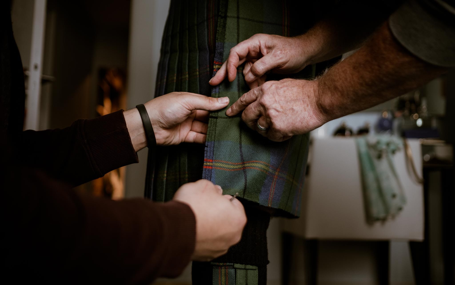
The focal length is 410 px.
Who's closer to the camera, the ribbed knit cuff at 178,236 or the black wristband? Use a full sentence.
Between the ribbed knit cuff at 178,236 and the black wristband, the one more in the foreground is the ribbed knit cuff.
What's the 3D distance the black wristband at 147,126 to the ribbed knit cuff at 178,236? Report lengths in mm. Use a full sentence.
The Euclidean distance from the black wristband at 147,126 to the ribbed knit cuff at 178,236 measures 294 millimeters.
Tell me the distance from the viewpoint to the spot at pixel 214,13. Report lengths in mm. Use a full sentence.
The range from the camera to the spot at pixel 214,13 is 659 millimeters.
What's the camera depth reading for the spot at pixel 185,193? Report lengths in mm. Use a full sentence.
The spot at pixel 185,193 is at a depth of 496 millimeters.
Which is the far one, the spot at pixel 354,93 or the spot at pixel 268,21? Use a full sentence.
Seen from the camera, of the spot at pixel 354,93 and the spot at pixel 268,21 the further one is the spot at pixel 268,21.
